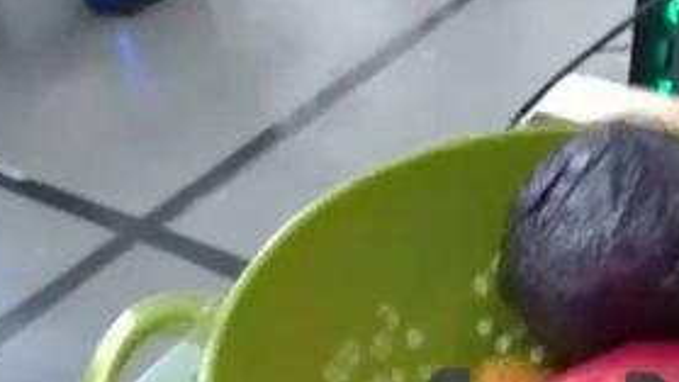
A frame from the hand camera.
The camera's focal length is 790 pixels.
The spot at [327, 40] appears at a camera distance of 3.19 m.
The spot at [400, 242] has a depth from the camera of 0.19 m.
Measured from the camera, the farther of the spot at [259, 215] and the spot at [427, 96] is the spot at [427, 96].
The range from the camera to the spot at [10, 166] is 2.63 m.
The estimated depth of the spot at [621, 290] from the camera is 0.15 m.
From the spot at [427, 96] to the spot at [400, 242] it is 2.56 m.
